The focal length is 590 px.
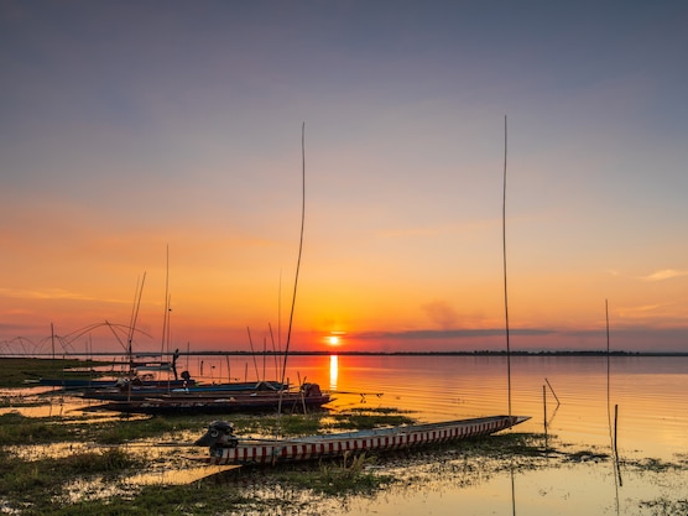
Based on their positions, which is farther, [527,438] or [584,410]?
[584,410]

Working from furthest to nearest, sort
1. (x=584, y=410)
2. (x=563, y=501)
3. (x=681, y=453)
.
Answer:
(x=584, y=410), (x=681, y=453), (x=563, y=501)

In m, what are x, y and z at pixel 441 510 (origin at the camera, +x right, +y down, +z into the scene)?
(2.50, 6.52, 15.18)

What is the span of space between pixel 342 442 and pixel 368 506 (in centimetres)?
497

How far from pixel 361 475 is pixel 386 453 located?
13.1 feet

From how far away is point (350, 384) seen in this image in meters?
78.9

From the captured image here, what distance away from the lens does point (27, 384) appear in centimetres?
5477

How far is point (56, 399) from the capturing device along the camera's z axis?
143 ft

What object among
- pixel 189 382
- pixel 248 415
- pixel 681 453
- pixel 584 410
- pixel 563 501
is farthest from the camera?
pixel 189 382

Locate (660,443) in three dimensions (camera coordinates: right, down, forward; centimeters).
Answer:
(1458, 858, 2723)

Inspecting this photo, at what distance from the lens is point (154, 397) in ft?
122

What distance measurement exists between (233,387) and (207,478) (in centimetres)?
2680

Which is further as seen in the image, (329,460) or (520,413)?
(520,413)

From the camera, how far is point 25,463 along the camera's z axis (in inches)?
713

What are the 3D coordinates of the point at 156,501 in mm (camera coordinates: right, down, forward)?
(-4542, 5914, 14218)

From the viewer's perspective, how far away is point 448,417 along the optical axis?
37.5 meters

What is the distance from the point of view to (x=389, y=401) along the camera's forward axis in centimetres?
4958

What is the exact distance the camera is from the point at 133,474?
1735 centimetres

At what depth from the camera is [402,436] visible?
22.0 meters

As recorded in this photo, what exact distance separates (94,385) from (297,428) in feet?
86.8

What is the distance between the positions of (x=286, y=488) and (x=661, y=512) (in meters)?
9.80

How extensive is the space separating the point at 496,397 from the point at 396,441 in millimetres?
35746
